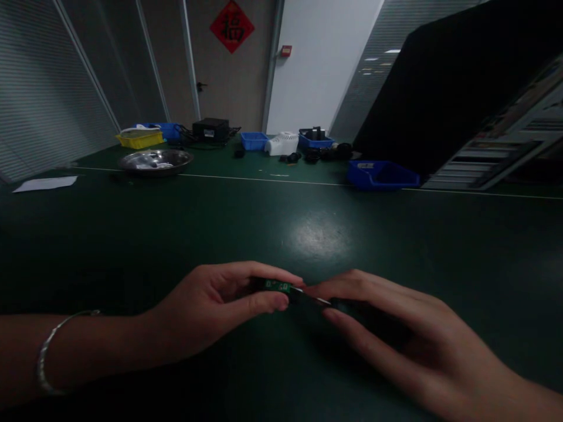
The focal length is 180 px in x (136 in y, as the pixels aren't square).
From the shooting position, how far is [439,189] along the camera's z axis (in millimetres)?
571

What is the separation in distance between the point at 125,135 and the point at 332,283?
88.2cm

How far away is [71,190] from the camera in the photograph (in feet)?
1.328

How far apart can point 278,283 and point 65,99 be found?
252.1 centimetres

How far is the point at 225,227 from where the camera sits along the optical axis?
530 millimetres

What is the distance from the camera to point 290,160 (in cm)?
63.7

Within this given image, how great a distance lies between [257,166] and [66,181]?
1.699 feet

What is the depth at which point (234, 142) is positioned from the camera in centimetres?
74.7

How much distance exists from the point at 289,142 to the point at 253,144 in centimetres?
14.2

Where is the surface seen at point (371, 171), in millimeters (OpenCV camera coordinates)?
(243, -148, 568)

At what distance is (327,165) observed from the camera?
651mm

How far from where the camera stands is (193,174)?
0.466 meters

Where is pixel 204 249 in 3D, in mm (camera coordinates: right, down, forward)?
(-239, 163, 540)

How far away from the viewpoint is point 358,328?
15.3cm

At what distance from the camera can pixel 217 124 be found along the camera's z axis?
0.722m

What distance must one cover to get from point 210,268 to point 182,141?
784 millimetres

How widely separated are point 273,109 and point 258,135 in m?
2.413

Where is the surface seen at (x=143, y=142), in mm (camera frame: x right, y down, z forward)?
(-535, -357, 598)
